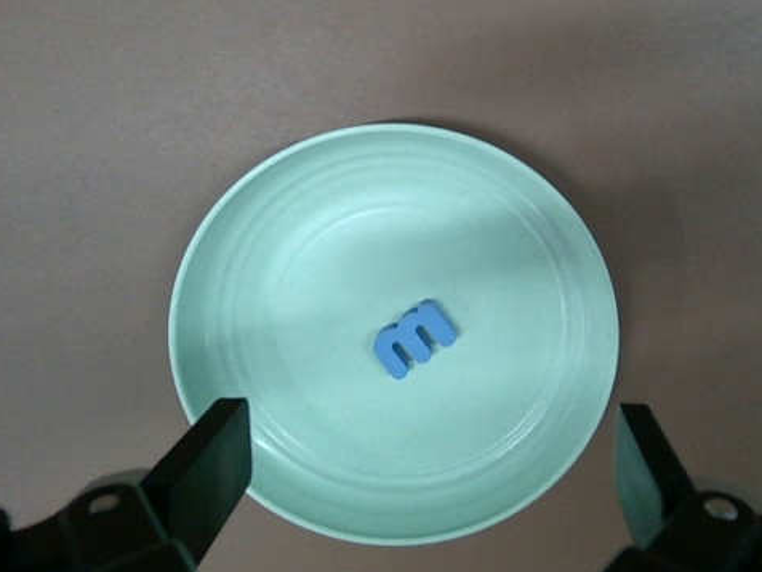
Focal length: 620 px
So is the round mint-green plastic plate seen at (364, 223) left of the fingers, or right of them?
Left.
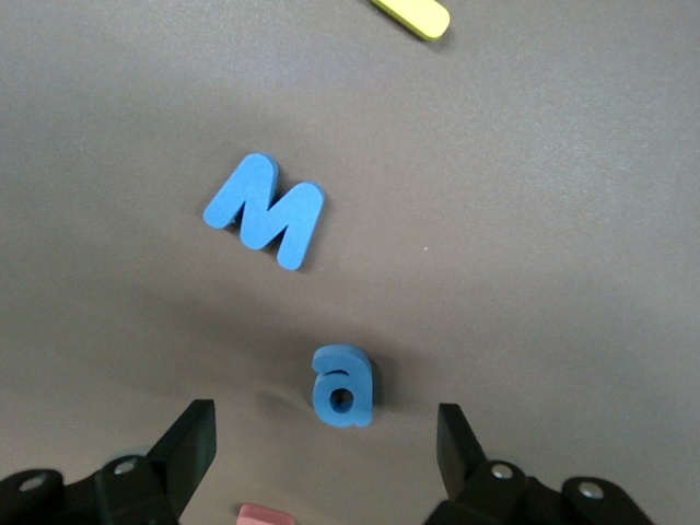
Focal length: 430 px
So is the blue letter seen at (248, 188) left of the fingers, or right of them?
Left.
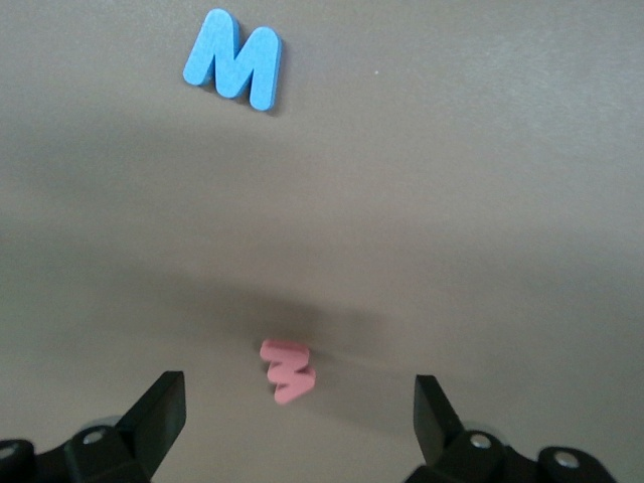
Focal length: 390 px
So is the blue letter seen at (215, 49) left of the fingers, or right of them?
Left.
